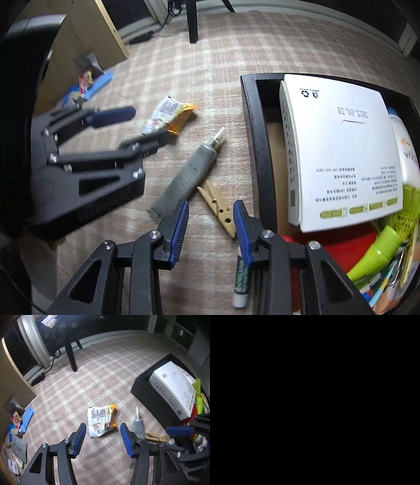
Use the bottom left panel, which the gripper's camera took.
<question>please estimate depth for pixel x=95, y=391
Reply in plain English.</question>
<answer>The depth of pixel x=95, y=391 is 181 mm.</answer>
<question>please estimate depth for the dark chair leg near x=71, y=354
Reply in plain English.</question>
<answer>The depth of the dark chair leg near x=71, y=354 is 180 mm.</answer>
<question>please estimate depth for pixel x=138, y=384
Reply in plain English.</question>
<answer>The depth of pixel x=138, y=384 is 142 mm.</answer>
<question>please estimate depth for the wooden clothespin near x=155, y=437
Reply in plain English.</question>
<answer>The depth of the wooden clothespin near x=155, y=437 is 125 mm.</answer>
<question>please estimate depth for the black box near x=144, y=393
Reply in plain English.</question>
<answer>The depth of the black box near x=144, y=393 is 143 mm.</answer>
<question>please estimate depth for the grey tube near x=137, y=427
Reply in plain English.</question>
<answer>The depth of the grey tube near x=137, y=427 is 134 mm.</answer>
